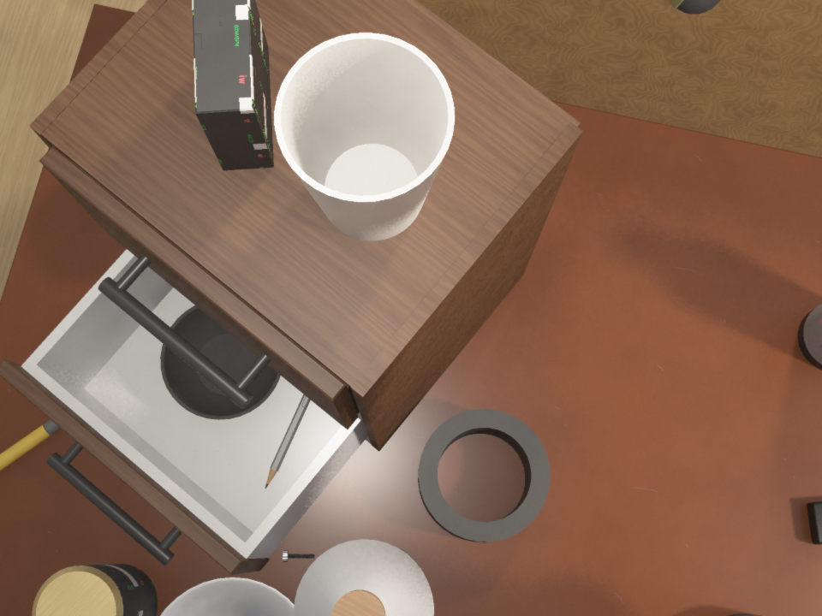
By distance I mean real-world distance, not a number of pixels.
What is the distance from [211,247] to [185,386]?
32.6cm

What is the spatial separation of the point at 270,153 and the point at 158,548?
362 millimetres

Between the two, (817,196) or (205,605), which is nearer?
(205,605)

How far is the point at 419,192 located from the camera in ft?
1.779

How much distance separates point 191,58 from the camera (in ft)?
2.135

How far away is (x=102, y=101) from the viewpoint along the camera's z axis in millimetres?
645

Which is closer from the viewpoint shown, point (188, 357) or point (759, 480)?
point (188, 357)

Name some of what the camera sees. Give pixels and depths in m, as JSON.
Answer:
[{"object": "bolt", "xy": [297, 556], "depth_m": 0.917}]

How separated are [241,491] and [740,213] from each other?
0.504 metres

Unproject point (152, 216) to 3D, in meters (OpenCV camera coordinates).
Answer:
(-0.148, -0.053, 0.630)

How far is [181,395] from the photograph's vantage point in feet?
3.001

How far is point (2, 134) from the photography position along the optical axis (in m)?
1.903

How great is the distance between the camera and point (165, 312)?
95.6cm

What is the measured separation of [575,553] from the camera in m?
0.924

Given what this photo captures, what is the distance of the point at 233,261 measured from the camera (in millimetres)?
624

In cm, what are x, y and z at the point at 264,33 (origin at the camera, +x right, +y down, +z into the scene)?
(-8.4, -15.8, 63.2)

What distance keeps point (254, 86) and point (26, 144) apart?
4.814 feet

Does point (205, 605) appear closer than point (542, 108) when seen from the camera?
No
